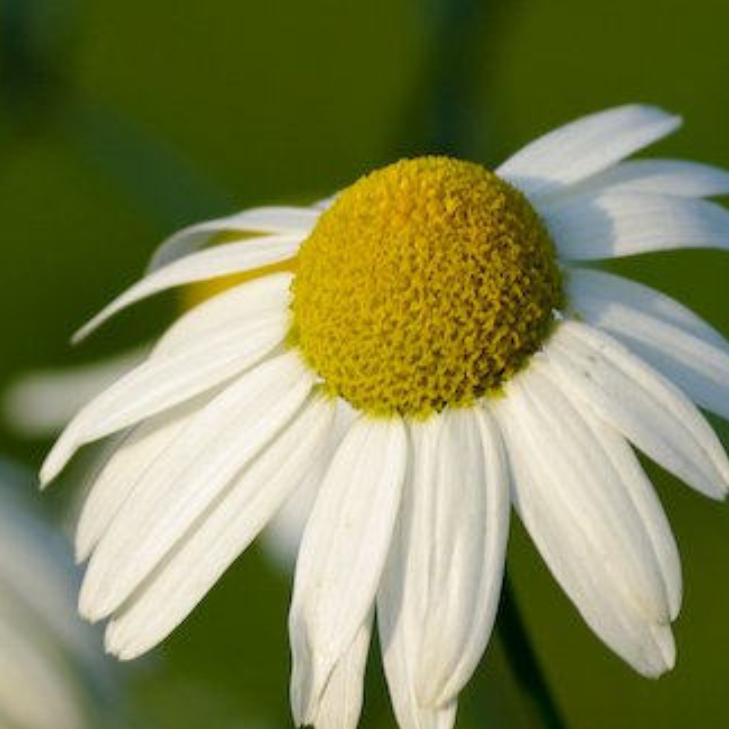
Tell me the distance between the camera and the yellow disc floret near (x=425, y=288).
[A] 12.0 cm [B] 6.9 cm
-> A
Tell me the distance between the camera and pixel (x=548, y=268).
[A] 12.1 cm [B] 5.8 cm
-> A
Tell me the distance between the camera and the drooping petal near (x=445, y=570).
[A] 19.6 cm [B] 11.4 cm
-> B
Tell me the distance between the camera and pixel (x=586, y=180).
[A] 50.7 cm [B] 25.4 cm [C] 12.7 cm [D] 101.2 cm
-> C
